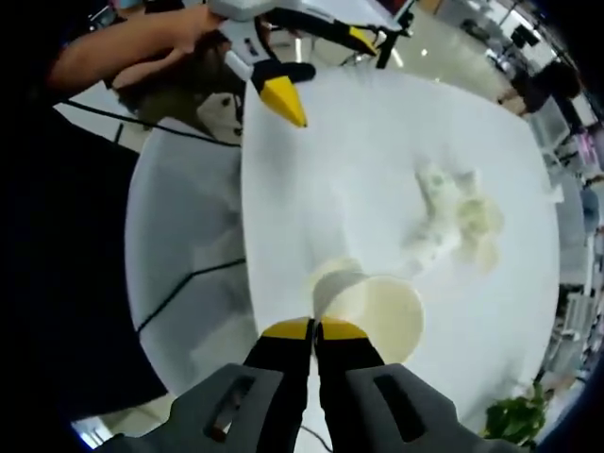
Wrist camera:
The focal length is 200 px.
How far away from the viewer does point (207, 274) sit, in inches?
roughly 11.1 inches
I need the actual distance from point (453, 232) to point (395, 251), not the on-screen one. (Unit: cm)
roughly 10.7 centimeters
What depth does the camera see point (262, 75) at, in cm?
roughly 12.7 centimeters
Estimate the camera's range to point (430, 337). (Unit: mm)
roughly 307 millimeters
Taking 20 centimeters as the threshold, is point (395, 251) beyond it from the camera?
yes
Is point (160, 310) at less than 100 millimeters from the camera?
no
